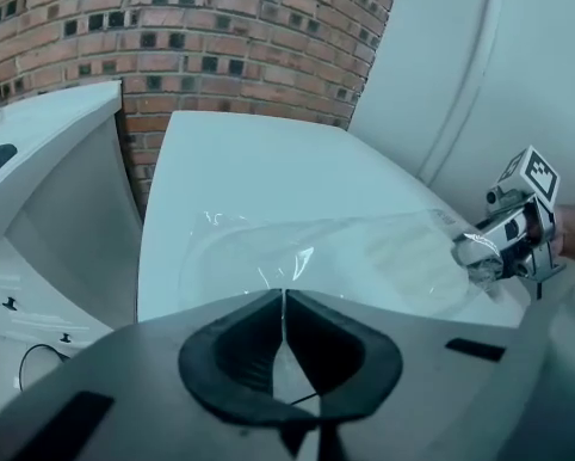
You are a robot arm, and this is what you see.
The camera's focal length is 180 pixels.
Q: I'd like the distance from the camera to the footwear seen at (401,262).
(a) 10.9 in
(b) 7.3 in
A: (b)
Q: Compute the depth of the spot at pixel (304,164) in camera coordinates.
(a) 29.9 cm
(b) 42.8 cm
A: (a)
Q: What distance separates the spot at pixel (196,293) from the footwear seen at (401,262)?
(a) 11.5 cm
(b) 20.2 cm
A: (b)
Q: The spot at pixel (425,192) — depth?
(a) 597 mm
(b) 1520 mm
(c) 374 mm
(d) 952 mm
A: (c)
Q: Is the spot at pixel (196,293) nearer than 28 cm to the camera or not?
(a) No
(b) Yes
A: (b)
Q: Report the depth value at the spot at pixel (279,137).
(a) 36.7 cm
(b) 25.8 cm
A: (a)
